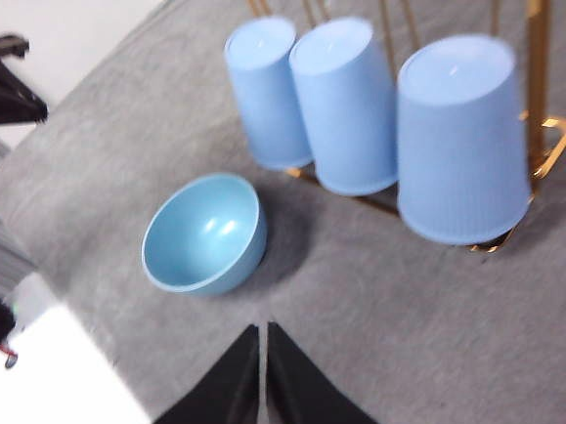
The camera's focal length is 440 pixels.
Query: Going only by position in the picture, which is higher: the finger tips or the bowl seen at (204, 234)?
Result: the bowl seen at (204, 234)
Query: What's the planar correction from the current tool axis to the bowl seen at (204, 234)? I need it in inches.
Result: left 2.2 in, down 3.4 in
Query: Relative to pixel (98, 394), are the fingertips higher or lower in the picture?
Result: higher
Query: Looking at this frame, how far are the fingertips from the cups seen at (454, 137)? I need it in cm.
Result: 17.2 cm
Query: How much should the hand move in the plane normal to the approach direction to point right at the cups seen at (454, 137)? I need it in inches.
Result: right 4.0 in, up 1.4 in
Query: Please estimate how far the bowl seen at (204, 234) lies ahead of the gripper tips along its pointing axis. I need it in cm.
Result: 30.2 cm
